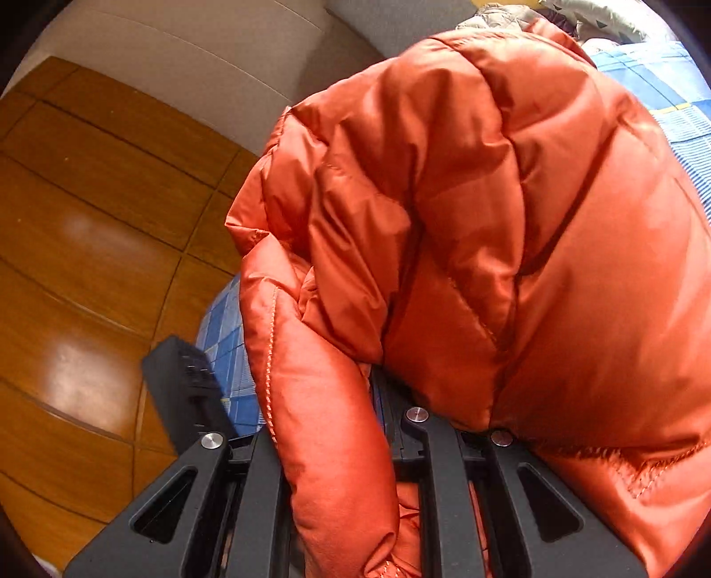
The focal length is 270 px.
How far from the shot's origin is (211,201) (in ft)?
3.830

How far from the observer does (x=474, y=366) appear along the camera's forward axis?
7.2 cm

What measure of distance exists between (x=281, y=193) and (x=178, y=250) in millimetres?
1204

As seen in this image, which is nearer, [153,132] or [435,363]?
[435,363]

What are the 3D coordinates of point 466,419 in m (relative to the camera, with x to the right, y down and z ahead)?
(0.035, 0.038, 0.075)

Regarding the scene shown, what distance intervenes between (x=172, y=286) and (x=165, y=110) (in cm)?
106.2

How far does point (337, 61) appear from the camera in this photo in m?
0.872

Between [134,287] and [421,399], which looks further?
[134,287]

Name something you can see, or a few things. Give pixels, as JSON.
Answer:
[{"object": "blue sheet", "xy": [658, 80]}]

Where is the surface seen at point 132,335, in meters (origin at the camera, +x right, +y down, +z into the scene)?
(-0.867, 0.143, 0.817)

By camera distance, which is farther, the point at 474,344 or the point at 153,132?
the point at 153,132

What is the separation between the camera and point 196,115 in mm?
1125

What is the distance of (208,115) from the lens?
3.732 ft

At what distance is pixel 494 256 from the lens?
0.207 ft

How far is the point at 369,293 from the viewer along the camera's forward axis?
0.083 meters

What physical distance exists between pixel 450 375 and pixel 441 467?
0.028 meters

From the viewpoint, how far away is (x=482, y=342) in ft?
0.227

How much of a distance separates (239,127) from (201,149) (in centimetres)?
24.3
